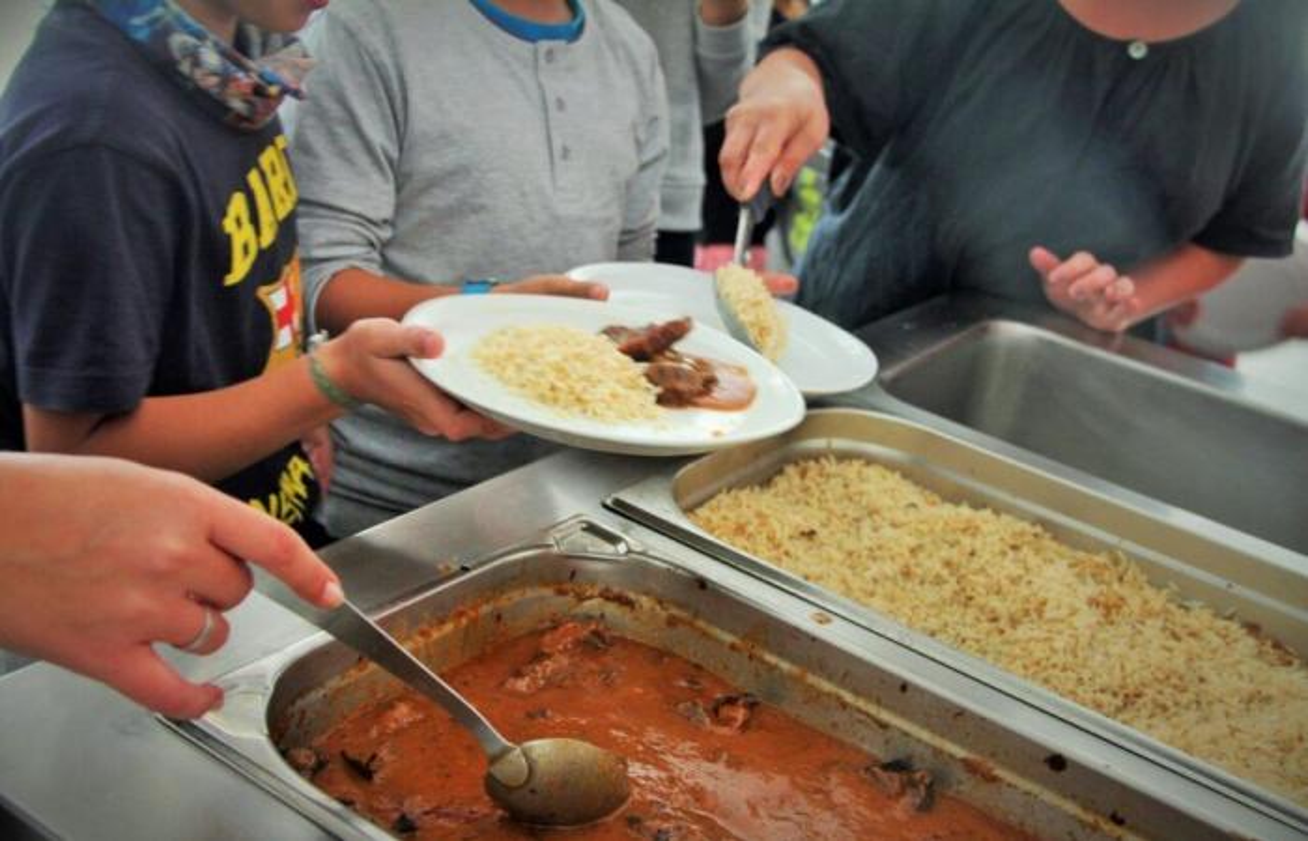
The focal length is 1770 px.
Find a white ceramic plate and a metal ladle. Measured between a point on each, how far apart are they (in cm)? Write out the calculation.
White ceramic plate: pixel (587, 430), depth ≈ 111.1 cm
Metal ladle: pixel (512, 765), depth ≈ 97.7 cm
Gap in the image plane ≈ 18.7 cm
Depth gap = 111.1 − 97.7 = 13.4 cm
Straight-line distance = √(gap in the image plane² + depth gap²) = √(18.7² + 13.4²) = 23.0 cm
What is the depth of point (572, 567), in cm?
113.8
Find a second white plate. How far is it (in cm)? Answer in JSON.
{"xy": [692, 298], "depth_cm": 144.1}
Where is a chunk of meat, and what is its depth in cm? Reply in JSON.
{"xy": [557, 656], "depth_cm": 110.7}
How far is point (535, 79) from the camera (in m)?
1.436
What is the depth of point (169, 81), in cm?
113.8
